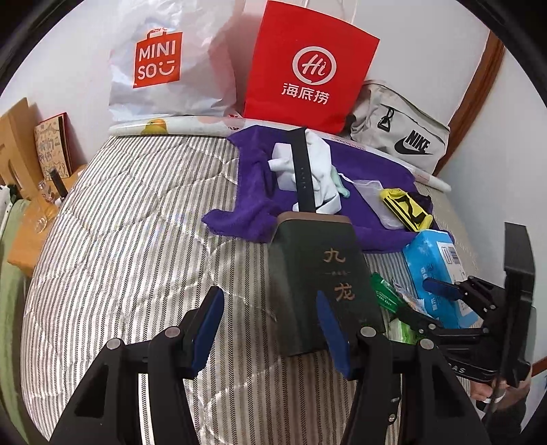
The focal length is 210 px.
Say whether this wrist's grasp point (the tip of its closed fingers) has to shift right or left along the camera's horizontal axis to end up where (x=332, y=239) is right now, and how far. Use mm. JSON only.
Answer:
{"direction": "right", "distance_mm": 55}

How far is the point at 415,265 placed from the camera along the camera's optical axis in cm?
25.4

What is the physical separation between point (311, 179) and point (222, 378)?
0.767ft

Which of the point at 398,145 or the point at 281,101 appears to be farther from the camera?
the point at 398,145

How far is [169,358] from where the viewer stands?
61 millimetres

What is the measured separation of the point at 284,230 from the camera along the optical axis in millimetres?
179

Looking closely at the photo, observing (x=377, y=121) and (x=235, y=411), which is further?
(x=377, y=121)

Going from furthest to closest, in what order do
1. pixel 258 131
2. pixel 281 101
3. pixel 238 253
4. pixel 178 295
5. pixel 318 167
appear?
pixel 281 101
pixel 258 131
pixel 318 167
pixel 238 253
pixel 178 295

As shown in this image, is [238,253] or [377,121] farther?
[377,121]

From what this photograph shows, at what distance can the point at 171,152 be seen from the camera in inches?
11.50

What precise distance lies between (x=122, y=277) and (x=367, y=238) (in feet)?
0.924

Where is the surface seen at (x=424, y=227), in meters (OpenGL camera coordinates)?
(0.253, 0.018, -0.276)

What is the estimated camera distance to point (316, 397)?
154 mm

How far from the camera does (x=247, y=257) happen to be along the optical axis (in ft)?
0.736

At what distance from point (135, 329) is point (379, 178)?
454 millimetres

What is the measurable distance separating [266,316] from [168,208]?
0.171 meters

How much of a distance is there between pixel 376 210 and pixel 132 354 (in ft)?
1.119

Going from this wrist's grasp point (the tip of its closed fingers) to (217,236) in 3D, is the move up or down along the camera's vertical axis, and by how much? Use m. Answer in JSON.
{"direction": "up", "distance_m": 0.037}

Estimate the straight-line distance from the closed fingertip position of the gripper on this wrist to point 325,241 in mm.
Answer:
74

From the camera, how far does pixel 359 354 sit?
6.8cm

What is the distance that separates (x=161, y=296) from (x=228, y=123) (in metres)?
0.289

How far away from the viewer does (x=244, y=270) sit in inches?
8.45

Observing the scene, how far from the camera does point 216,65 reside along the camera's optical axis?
249 mm

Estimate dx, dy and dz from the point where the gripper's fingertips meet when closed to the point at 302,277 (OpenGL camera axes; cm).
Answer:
(2.4, 0.5, -2.4)

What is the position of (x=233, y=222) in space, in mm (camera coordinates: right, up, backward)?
(-37, 15, -207)

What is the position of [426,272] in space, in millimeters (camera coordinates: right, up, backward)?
(217, -48, -230)

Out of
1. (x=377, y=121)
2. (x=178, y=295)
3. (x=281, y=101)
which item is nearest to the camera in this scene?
(x=178, y=295)
